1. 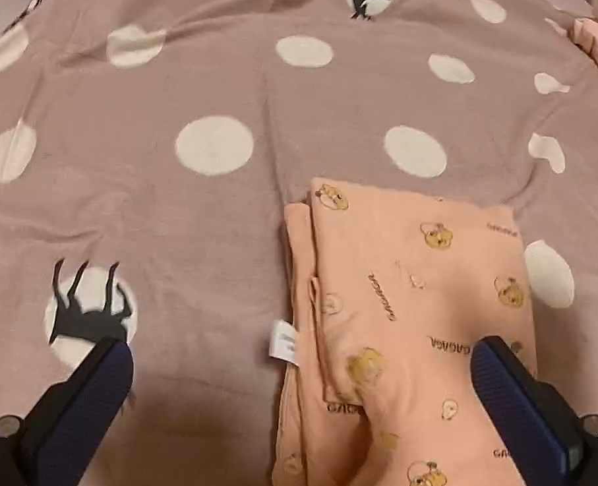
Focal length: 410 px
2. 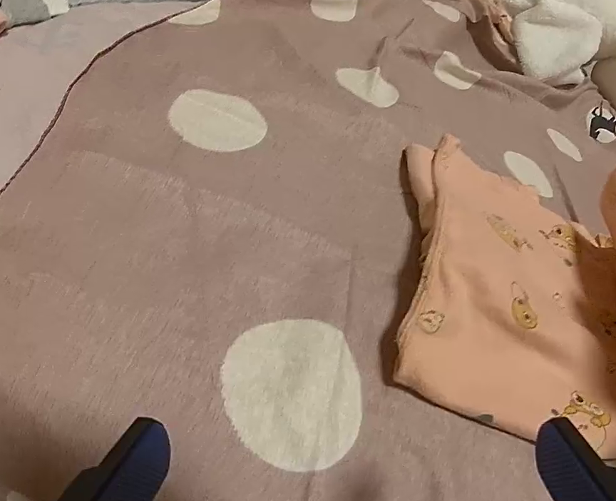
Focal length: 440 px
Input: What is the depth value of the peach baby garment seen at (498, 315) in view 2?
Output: 0.206m
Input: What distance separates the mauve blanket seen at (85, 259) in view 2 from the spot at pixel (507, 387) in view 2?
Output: 0.209m
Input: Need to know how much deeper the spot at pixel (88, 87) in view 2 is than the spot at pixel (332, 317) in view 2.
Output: 0.047m
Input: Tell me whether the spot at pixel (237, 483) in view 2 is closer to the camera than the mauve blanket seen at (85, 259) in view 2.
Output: yes
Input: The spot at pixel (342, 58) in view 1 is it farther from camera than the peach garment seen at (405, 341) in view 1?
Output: yes
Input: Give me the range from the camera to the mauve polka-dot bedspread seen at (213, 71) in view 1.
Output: 0.368m
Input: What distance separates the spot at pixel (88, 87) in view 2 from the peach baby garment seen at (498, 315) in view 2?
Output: 0.280m
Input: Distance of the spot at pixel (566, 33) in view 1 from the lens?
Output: 0.530m
